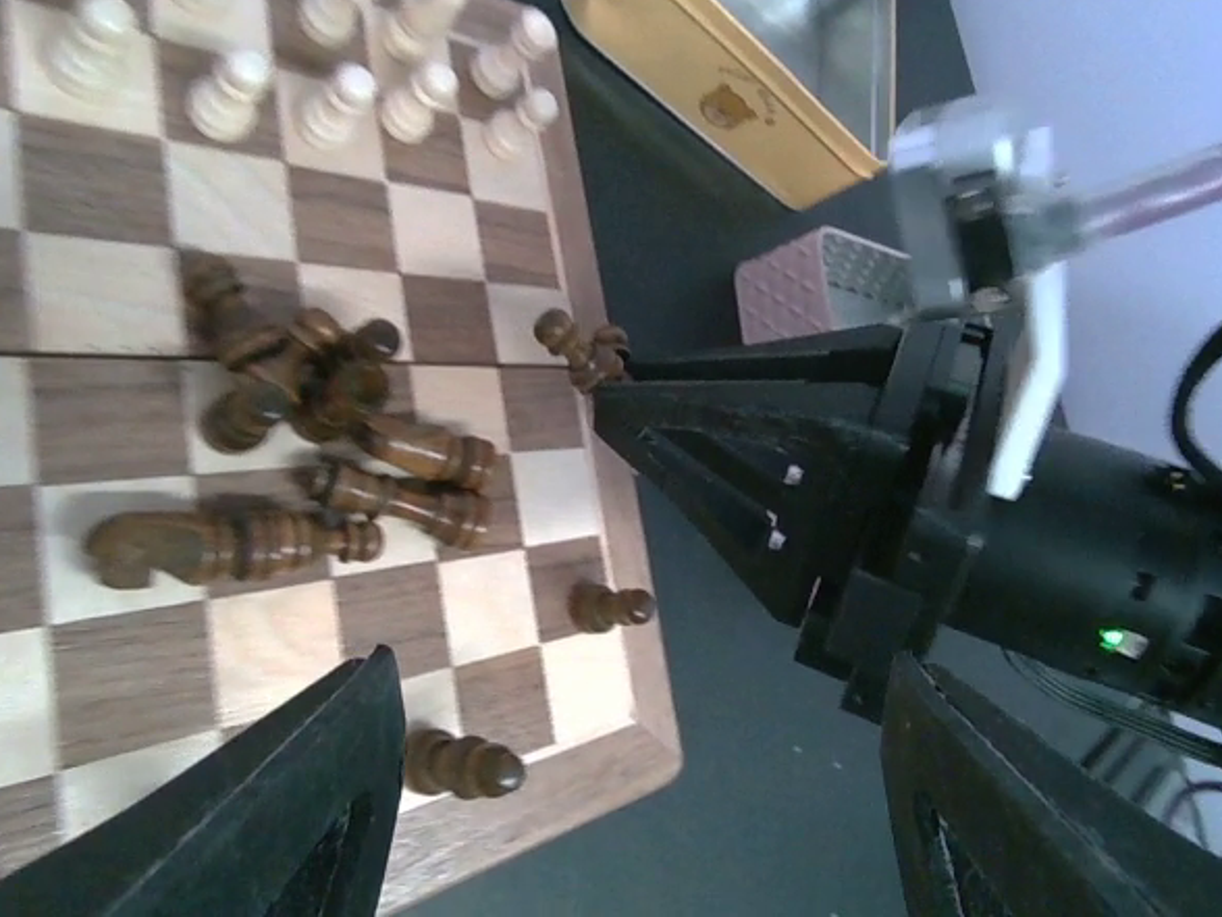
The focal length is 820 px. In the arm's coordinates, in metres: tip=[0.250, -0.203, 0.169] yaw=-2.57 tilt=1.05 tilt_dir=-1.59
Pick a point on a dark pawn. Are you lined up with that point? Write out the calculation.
Dark pawn: pixel (441, 762)
Spot straight below the gripper: (241, 709)
Offset right in the picture ≈ 0.044 m
Offset up in the picture ≈ -0.011 m
Picture right, in the arm's axes = (cos(yaw), sin(yaw)) = (cos(-2.57), sin(-2.57)) = (-0.841, -0.541)
Picture up, in the arm's axes = (-sin(yaw), cos(yaw)) = (0.541, -0.841)
Move = offset right × picture right + offset up × picture up = 0.044 × (-0.841, -0.541) + (-0.011) × (0.541, -0.841) = (-0.043, -0.015) m
Goal = tip + move = (0.250, -0.203) + (-0.043, -0.015) = (0.207, -0.218) m
Distance to move = √((-0.043)² + (-0.015)²) = 0.046 m
Lined up (within 0.02 m)? 0.046 ≥ 0.02, so no
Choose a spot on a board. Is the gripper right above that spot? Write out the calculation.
Board: pixel (104, 689)
Spot straight below the gripper: (241, 709)
Offset right in the picture ≈ -0.028 m
Offset up in the picture ≈ 0.004 m
Picture right, in the arm's axes = (cos(yaw), sin(yaw)) = (cos(-2.57), sin(-2.57)) = (-0.841, -0.541)
Picture up, in the arm's axes = (-sin(yaw), cos(yaw)) = (0.541, -0.841)
Move = offset right × picture right + offset up × picture up = -0.028 × (-0.841, -0.541) + 0.004 × (0.541, -0.841) = (0.026, 0.012) m
Goal = tip + move = (0.250, -0.203) + (0.026, 0.012) = (0.276, -0.191) m
Distance to move = √(0.026² + 0.012²) = 0.029 m
Lined up (within 0.02 m)? 0.029 ≥ 0.02, so no
